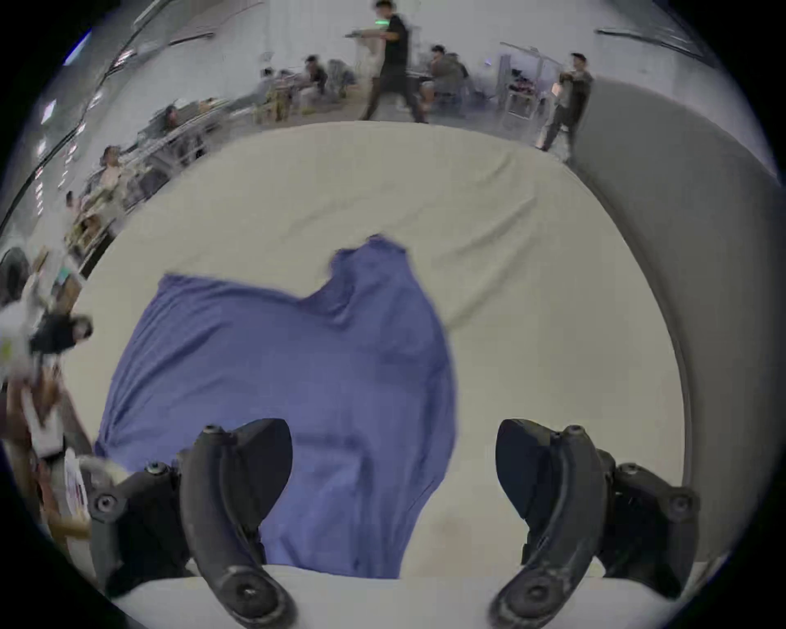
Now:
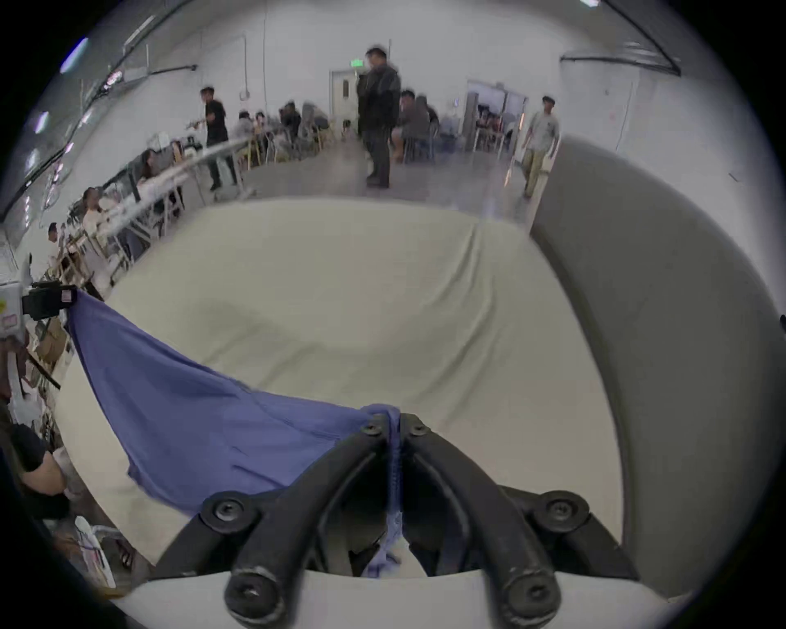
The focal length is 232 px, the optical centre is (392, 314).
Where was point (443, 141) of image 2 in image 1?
[475, 99]
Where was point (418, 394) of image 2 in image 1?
[465, 253]
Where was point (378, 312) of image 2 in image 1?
[417, 187]
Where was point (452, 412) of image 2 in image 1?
[506, 276]
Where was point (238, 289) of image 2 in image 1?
[265, 179]
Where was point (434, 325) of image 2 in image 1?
[478, 202]
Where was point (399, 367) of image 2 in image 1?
[441, 228]
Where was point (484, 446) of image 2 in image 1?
[545, 319]
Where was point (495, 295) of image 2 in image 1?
[538, 194]
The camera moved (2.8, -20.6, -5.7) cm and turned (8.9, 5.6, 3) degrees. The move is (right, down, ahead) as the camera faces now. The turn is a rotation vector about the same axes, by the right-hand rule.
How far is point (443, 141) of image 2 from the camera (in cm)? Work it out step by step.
Match in image 1: (475, 99)
Lens distortion: too large to triangulate
Estimated depth ≈ 434.4 cm
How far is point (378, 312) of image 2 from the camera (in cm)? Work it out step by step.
Match in image 1: (417, 187)
Lens distortion: too large to triangulate
Estimated depth ≈ 57.2 cm
